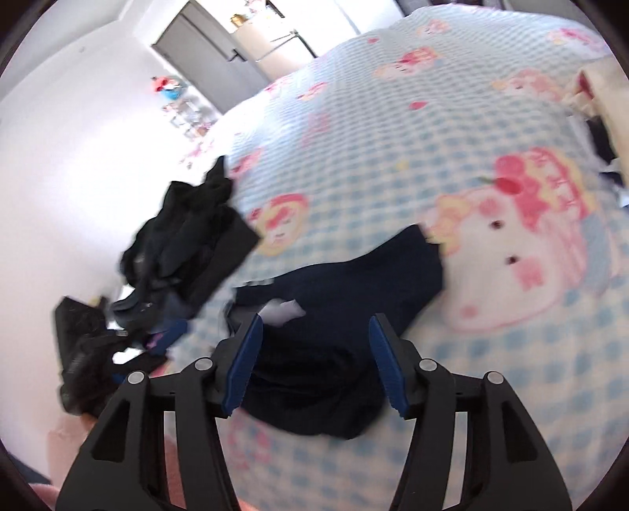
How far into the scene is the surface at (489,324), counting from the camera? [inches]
4.8 inches
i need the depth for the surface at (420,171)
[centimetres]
21.8 centimetres
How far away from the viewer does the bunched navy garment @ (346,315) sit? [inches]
6.4 inches
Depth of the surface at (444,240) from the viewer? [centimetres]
17.0 centimetres
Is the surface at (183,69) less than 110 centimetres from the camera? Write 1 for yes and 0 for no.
0
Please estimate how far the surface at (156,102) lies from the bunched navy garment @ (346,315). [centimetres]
278.8 centimetres
